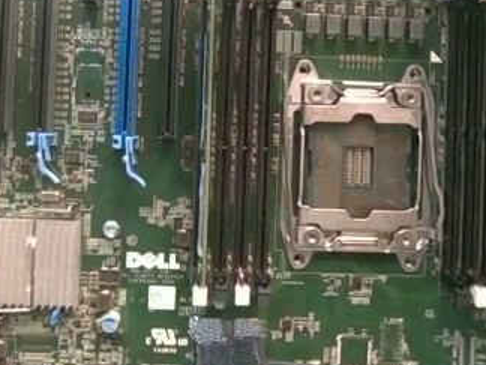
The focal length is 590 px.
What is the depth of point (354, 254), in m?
0.30
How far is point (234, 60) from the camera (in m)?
0.30
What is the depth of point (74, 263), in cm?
28.8
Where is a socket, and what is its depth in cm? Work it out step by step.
Pixel: (354, 156)
Edge pixels: (357, 253), (361, 82)
Size in pixels = sqrt((361 - 357)**2 + (253 - 82)**2) = 171 px
True size ~ 8.5 cm
Distance = focal length * true size / size in pixels = 590 * 8.5 / 171 = 29.3 cm
